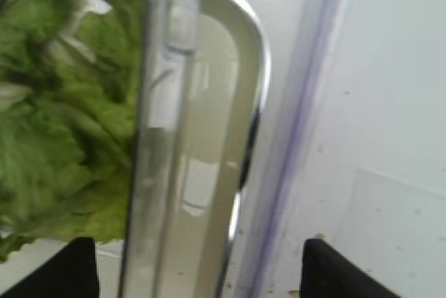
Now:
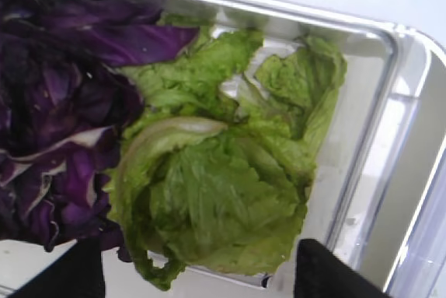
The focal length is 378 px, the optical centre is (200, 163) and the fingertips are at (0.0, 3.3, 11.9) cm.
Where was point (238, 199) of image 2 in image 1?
[48, 166]
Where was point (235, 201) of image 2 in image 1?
[45, 169]
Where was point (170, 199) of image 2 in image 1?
out of view
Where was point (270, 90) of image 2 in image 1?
[94, 50]
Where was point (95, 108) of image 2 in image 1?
out of view
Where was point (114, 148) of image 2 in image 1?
out of view
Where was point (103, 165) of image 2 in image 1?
out of view
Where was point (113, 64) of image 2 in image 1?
out of view
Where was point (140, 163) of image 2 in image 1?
out of view
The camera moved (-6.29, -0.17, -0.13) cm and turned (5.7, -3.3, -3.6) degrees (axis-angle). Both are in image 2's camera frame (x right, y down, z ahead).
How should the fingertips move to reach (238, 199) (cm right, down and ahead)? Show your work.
Match in image 1: (48, 166)
Lens distortion: small
Without the rotation = (48, 166) rotated by (-5.7, 3.3, 3.6) degrees = (71, 195)
Disparity in x = 71 - 238 = -167 px
Pixels from centre = 71 - 200 = -129 px
Depth = (focal length * move right - pixels from centre * move ahead) / disparity = (378 * (-6.29) - (-129) * (-0.13)) / (-167) = (-2377.62 - 16.77) / (-167) = -2394.39 / (-167) = 14.3 cm
Right of the camera = (x - centre x) * depth / focal length = (238 - 200) * 14.3 / 378 = 1.4 cm
Down from the camera = (y - centre y) * depth / focal length = (199 - 163) * 14.3 / 378 = 1.4 cm
From the fingertips = (right, down, depth) - fingertips = (1.4, 1.4, 14.3) - (0.0, 3.3, 11.9) = (1.4, -1.9, 2.4) cm
Is that point where the fingertips would close? no
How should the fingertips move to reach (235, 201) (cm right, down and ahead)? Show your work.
Match in image 1: (45, 169)
Lens distortion: small
Without the rotation = (45, 169) rotated by (-5.7, 3.3, 3.6) degrees = (68, 197)
Disparity in x = 68 - 235 = -167 px
Pixels from centre = 68 - 200 = -132 px
Depth = (focal length * move right - pixels from centre * move ahead) / disparity = (378 * (-6.29) - (-132) * (-0.13)) / (-167) = (-2377.62 - 17.16) / (-167) = -2394.78 / (-167) = 14.3 cm
Right of the camera = (x - centre x) * depth / focal length = (235 - 200) * 14.3 / 378 = 1.3 cm
Down from the camera = (y - centre y) * depth / focal length = (201 - 163) * 14.3 / 378 = 1.4 cm
From the fingertips = (right, down, depth) - fingertips = (1.3, 1.4, 14.3) - (0.0, 3.3, 11.9) = (1.3, -1.9, 2.4) cm
Is that point where the fingertips would close? no
